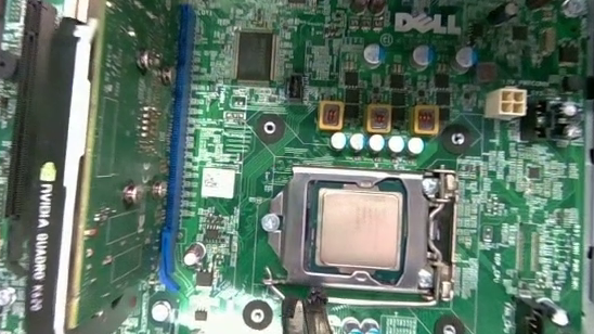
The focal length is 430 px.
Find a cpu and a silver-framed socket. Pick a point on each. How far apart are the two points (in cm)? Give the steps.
Cpu: pixel (362, 231), depth ≈ 16.6 cm
Silver-framed socket: pixel (439, 233), depth ≈ 16.7 cm
Gap in the image plane ≈ 3.0 cm
Depth gap = 16.7 − 16.6 = 0.1 cm
Distance = √(gap in the image plane² + depth gap²) = √(3.0² + 0.1²) = 3.0 cm
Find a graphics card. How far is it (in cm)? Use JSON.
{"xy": [54, 196], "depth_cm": 10.6}
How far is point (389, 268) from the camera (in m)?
0.165
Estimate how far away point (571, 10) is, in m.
0.170
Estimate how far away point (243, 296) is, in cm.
17.2
